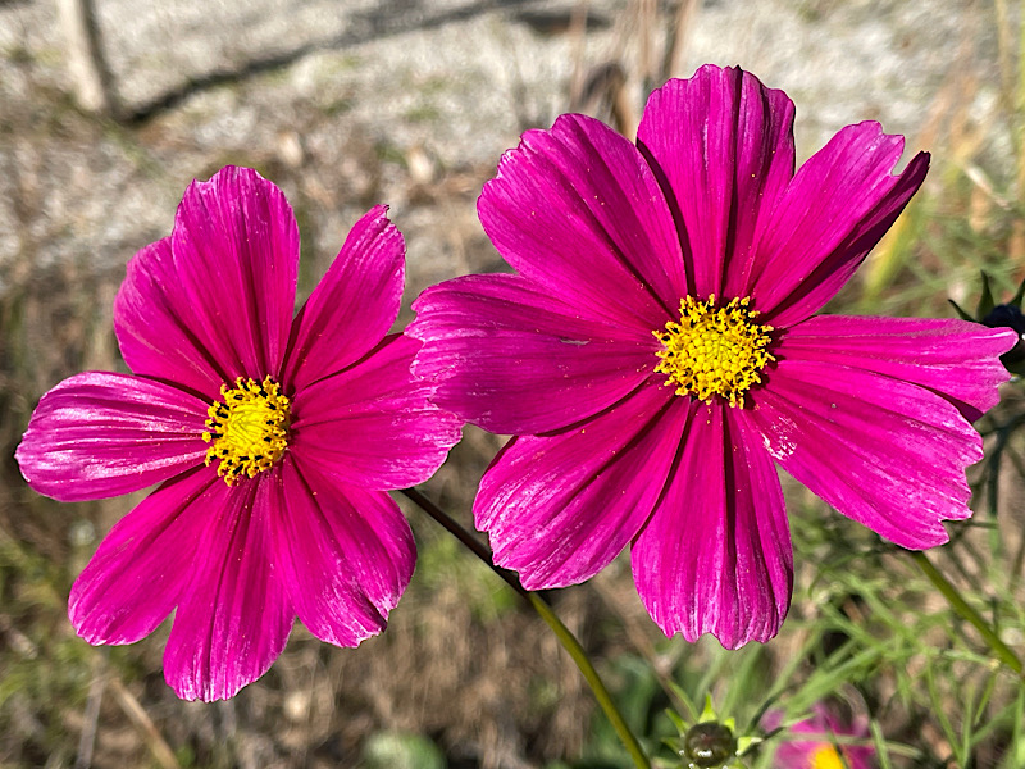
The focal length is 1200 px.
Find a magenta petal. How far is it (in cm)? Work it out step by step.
Location: (718, 537)
Edges: (720, 642), (723, 409)
Size in the image = √((723 - 720)² + (642 - 409)²) = 233 px
Real size ≈ 2.9 cm
Distance from the camera = focal length · real size / size in the image = 1200 · 2.9 / 233 = 14.9 cm
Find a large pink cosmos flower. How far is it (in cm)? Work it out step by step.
Location: (720, 344)
Edges: (490, 185), (935, 544)
Size in the image = √((935 - 490)² + (544 - 185)²) = 572 px
Real size ≈ 7.2 cm
Distance from the camera = focal length · real size / size in the image = 1200 · 7.2 / 572 = 15.1 cm
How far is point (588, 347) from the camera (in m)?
0.156
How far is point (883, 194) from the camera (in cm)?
14.7
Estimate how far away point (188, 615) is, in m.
0.154
